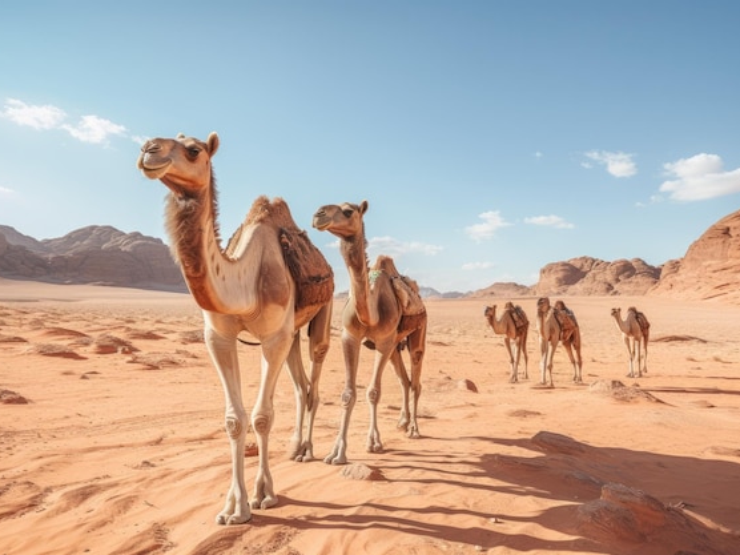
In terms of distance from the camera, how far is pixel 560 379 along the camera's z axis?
17053 millimetres

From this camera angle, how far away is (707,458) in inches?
286

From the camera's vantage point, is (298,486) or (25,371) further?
(25,371)

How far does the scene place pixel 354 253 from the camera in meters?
5.76

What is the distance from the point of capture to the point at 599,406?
10.9 m

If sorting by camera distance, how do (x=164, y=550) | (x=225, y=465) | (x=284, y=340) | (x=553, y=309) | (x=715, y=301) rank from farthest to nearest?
(x=715, y=301) > (x=553, y=309) > (x=225, y=465) > (x=284, y=340) > (x=164, y=550)

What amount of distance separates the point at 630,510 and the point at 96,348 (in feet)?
58.3

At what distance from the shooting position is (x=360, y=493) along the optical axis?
4.78 meters

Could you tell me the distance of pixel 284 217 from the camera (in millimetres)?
5776

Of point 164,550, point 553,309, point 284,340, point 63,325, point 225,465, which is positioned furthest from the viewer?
point 63,325

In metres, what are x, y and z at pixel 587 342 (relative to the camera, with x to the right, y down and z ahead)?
(14.99, 4.51, 32.64)

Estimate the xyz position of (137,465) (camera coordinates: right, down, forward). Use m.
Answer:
(-3.00, 2.42, 5.93)

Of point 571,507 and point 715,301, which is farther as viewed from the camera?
point 715,301

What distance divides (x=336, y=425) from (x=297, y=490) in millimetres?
3666

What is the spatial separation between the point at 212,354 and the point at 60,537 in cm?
195

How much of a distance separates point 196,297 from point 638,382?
1666 centimetres

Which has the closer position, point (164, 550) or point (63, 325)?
point (164, 550)

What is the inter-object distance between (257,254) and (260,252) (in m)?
0.08

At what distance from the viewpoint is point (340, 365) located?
61.9 ft

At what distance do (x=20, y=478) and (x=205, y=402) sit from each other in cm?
511

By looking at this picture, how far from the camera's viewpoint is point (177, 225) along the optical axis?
3505 millimetres

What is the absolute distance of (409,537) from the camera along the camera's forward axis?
12.8 feet

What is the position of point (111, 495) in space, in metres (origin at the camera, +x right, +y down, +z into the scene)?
(-2.68, 2.26, 4.75)
